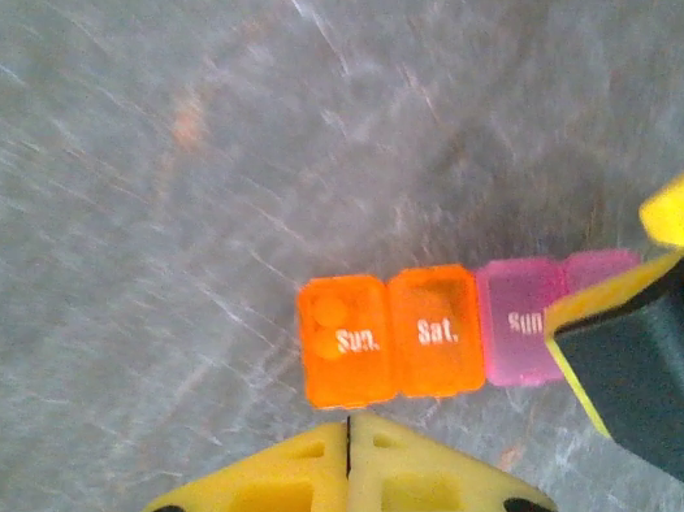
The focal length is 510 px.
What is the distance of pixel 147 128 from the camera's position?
0.19m

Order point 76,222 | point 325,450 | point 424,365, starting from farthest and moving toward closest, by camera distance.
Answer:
point 76,222 > point 424,365 > point 325,450

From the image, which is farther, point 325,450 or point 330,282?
point 330,282

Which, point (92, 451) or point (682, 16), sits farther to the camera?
point (682, 16)

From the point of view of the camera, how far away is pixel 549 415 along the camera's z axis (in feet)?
0.60

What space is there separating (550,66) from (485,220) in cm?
6.6

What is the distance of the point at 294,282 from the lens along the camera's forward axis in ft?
0.60

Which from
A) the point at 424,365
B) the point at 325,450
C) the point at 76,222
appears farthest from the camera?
the point at 76,222

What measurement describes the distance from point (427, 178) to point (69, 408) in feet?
0.49

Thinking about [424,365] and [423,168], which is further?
[423,168]

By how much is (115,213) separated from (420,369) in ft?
0.39

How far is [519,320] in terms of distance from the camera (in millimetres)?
163

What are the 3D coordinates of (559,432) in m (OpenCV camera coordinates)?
(0.079, 0.064, 0.184)

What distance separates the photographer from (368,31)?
19.3 centimetres

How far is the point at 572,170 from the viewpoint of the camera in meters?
0.19

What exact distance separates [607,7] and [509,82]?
5.3 centimetres

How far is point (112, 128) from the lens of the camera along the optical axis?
0.18 metres

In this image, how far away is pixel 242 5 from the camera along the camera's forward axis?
19.1 cm

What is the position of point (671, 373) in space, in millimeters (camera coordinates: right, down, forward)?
(66, 23, 100)

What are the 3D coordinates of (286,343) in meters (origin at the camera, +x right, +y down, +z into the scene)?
(-0.020, 0.031, 0.182)

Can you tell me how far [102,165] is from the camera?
184 millimetres

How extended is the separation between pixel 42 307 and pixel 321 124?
0.12 m

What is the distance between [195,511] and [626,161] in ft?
0.64
